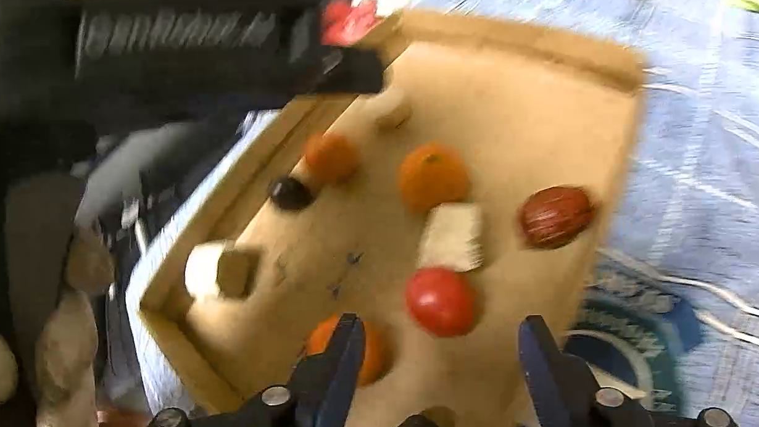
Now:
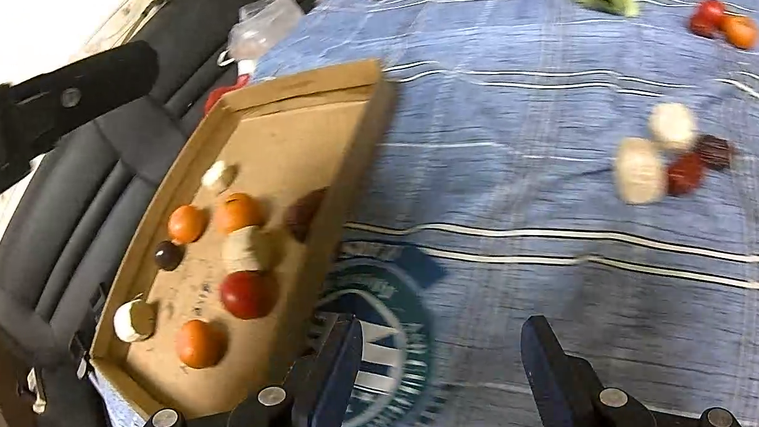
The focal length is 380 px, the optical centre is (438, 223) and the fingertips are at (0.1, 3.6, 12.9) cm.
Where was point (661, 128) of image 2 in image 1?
out of view
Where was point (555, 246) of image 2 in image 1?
out of view
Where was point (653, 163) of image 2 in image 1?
out of view
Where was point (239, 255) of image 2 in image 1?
[459, 246]
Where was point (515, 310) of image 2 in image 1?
[752, 394]
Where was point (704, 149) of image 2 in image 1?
out of view
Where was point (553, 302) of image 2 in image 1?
out of view
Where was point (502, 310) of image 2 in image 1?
[743, 392]
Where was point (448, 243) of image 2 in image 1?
[713, 309]
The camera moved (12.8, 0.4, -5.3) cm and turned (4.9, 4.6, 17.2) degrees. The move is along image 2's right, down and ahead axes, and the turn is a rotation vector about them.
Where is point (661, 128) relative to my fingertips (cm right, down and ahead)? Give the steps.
In image 1: out of view, so can't triangulate
Estimated depth ~ 19.2 cm
Right of the camera ~ 13.2 cm
Down from the camera ~ -5.6 cm
Offset = (right, down, depth) - fingertips = (13.2, -5.6, 19.2) - (0.1, 3.6, 12.9) = (13.1, -9.2, 6.3) cm
Between the fingers? no
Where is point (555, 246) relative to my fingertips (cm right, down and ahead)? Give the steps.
In image 1: out of view, so can't triangulate
Estimated depth ~ 19.6 cm
Right of the camera ~ 6.2 cm
Down from the camera ~ 1.2 cm
Offset = (right, down, depth) - fingertips = (6.2, 1.2, 19.6) - (0.1, 3.6, 12.9) = (6.1, -2.4, 6.7) cm
Between the fingers? no
